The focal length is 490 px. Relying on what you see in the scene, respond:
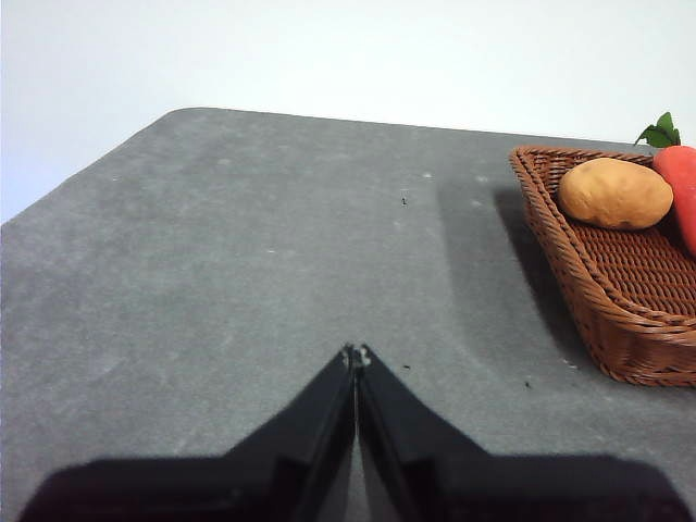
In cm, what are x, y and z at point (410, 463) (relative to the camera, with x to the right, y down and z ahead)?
(0.8, 2.9, 7.0)

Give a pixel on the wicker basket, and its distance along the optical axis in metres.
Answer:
[609,306], 0.263 metres

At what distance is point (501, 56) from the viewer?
2.231 ft

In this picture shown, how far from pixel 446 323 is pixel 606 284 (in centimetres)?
10.4

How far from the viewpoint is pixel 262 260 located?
0.39 metres

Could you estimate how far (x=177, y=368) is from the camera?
0.934 feet

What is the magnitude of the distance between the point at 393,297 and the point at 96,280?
210 mm

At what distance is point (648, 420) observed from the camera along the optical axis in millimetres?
279

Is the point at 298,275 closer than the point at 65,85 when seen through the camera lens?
Yes

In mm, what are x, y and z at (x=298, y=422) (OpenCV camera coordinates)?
(-10, 29, 89)

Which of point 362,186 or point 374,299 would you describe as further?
point 362,186

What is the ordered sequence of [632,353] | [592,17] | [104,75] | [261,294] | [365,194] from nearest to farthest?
[632,353]
[261,294]
[365,194]
[592,17]
[104,75]

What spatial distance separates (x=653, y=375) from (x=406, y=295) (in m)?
0.16

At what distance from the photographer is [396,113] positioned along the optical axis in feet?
2.36

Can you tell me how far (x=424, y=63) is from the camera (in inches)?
26.99

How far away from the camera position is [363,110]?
71.9cm

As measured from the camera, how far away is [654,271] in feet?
1.30

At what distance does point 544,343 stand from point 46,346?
309 millimetres
